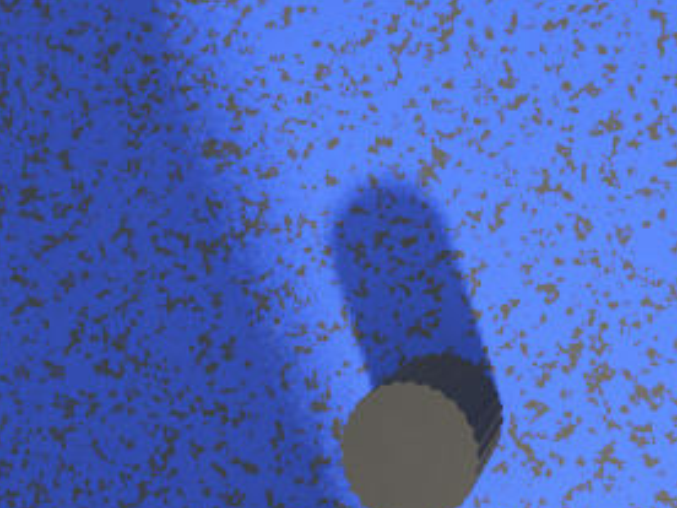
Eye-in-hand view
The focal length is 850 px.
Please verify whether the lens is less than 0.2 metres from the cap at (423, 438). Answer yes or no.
yes
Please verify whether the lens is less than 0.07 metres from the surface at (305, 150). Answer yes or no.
no
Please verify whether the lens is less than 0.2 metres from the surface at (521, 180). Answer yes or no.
yes
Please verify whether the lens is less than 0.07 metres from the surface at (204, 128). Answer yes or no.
no
